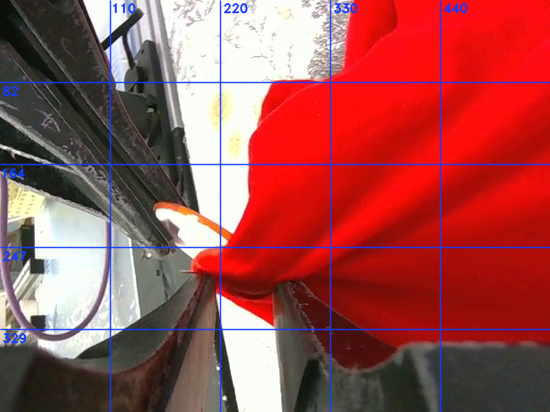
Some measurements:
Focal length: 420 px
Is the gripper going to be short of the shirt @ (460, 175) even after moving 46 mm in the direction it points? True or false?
False.
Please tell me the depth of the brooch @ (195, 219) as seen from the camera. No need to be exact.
I'd say 126 mm.
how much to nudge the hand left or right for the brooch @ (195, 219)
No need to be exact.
It comes to 14 mm to the left.
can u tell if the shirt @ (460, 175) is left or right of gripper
Looks like right.
